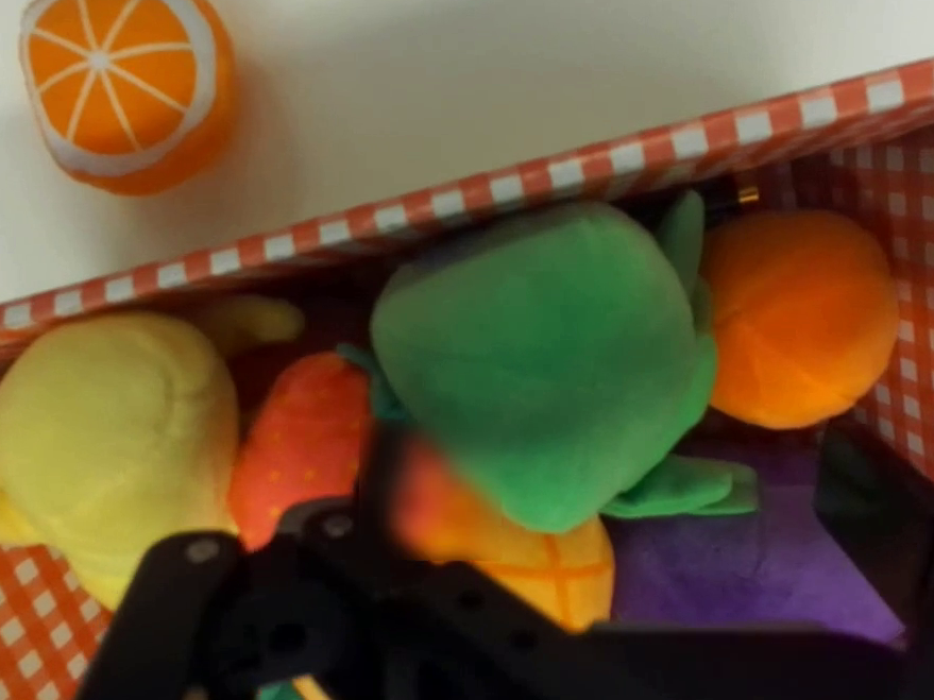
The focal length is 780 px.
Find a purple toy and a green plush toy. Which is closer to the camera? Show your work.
Purple toy: pixel (735, 561), depth ≈ 18.5 cm
Green plush toy: pixel (537, 347), depth ≈ 14.2 cm
Comparison: 14.2 < 18.5
Answer: green plush toy
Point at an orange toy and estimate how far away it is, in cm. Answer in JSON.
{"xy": [797, 316], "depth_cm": 18.1}
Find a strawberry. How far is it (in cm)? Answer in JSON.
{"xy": [303, 444], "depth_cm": 15.9}
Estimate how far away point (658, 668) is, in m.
0.089
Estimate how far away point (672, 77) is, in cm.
21.9
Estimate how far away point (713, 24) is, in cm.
21.4
